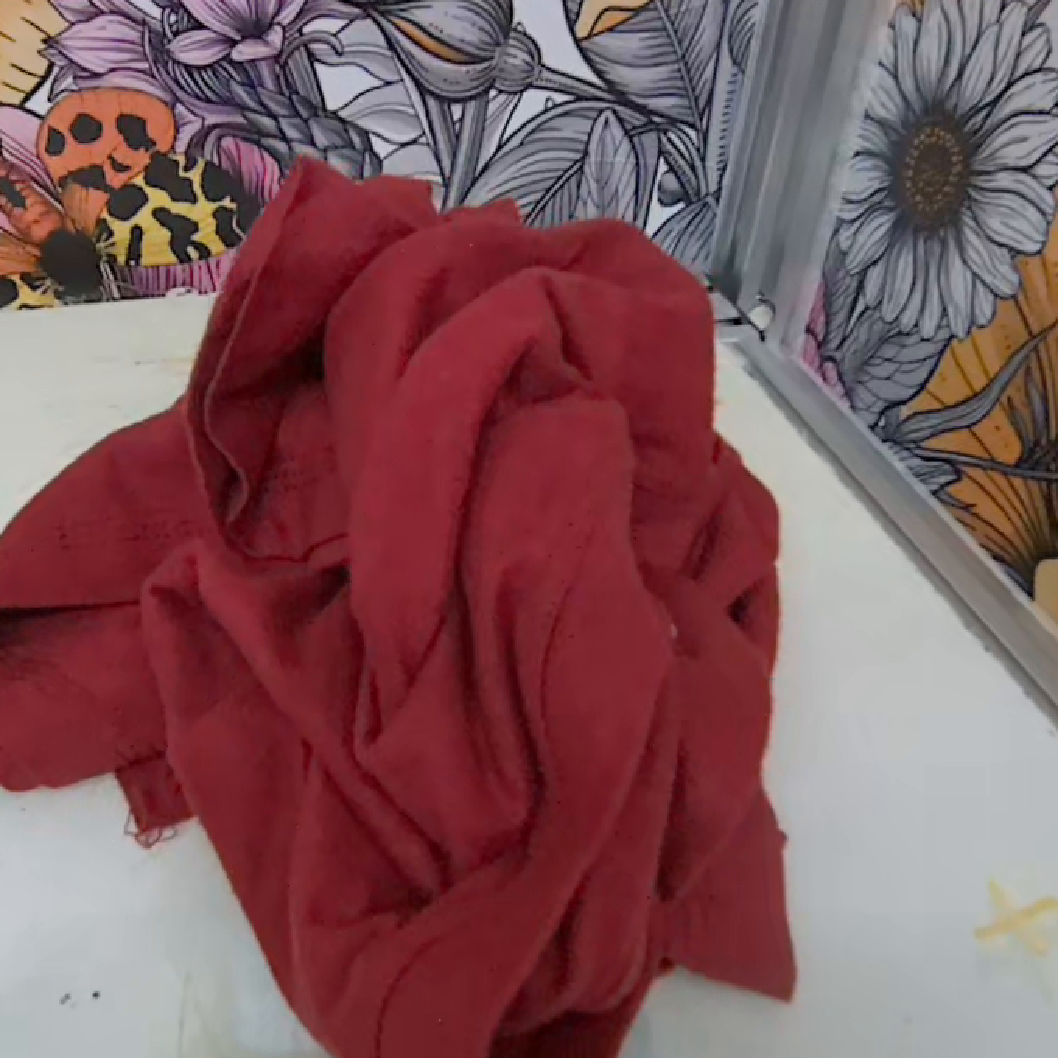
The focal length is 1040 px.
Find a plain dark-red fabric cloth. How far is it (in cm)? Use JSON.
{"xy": [392, 602], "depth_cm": 19.0}
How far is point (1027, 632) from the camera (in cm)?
37.1
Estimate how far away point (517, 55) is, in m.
0.435
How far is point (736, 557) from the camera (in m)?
0.270
